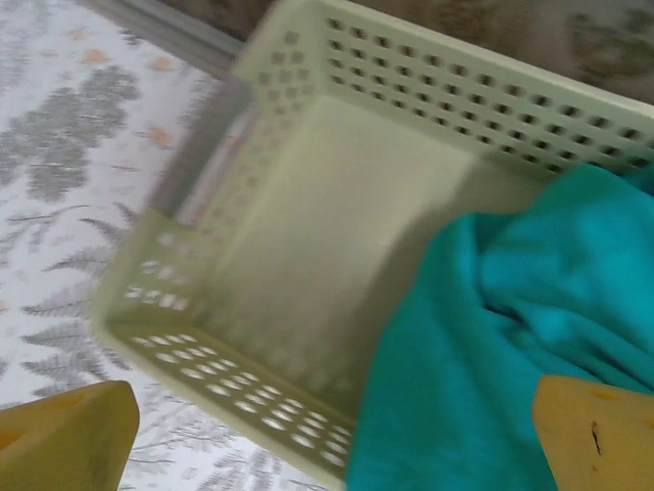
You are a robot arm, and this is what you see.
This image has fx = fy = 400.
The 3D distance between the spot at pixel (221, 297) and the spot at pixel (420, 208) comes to 14.2 cm.
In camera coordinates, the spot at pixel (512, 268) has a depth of 18.4 cm.
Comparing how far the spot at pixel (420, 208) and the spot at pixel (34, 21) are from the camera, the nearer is the spot at pixel (420, 208).
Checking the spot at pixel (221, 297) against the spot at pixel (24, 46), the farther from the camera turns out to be the spot at pixel (24, 46).
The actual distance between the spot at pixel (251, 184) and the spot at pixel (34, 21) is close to 25.9 cm.
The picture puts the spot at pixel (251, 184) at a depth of 25.6 cm.
